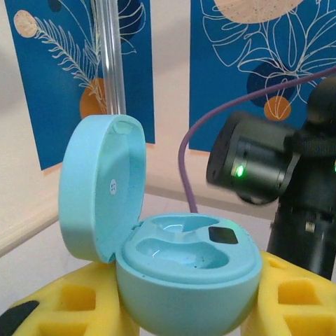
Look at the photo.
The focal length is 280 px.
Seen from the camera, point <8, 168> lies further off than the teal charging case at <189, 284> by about 53.1 centimeters.
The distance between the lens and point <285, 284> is 6.5 centimeters.
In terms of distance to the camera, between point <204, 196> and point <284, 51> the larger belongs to point <204, 196>.
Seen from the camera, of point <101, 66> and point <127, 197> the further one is point <101, 66>.
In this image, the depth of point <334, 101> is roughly 20.9 centimeters.
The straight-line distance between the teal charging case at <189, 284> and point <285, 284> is 2.6 centimeters.
